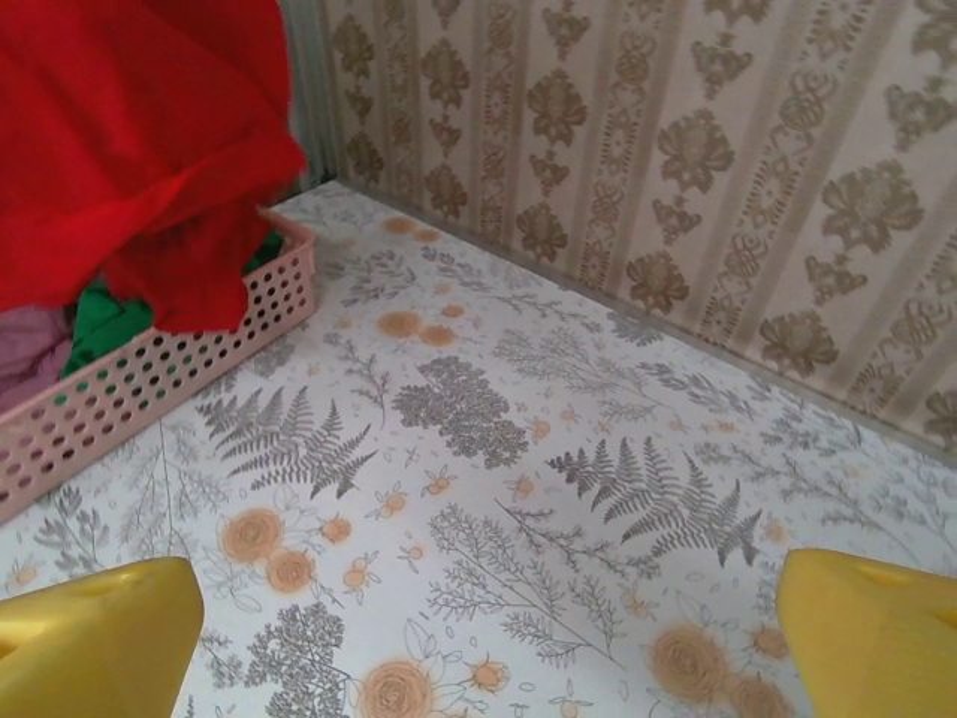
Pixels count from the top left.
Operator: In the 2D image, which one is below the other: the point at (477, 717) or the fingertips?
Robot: the point at (477, 717)
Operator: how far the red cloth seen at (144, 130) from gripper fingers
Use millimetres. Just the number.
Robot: 330
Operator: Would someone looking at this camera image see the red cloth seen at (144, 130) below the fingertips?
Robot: no
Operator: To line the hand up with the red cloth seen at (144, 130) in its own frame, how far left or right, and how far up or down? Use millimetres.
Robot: left: 183, up: 51
